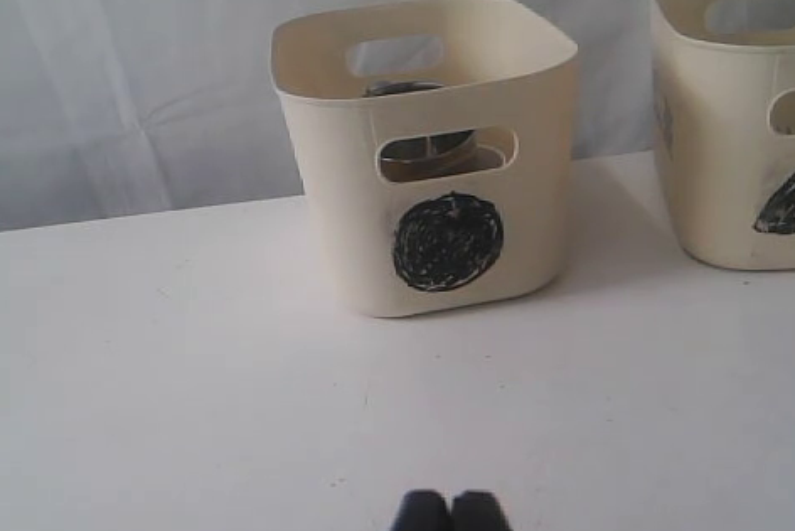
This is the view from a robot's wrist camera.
What would you say the width of the circle bin at x=472, y=233 is? (in millimeters) Roughly is fine. Return JSON. -> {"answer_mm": 157}
Tell me how far into the scene the circle bin at x=472, y=233 sits, measured from the camera. (in millimeters) Roughly is fine. Return JSON. -> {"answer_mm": 490}
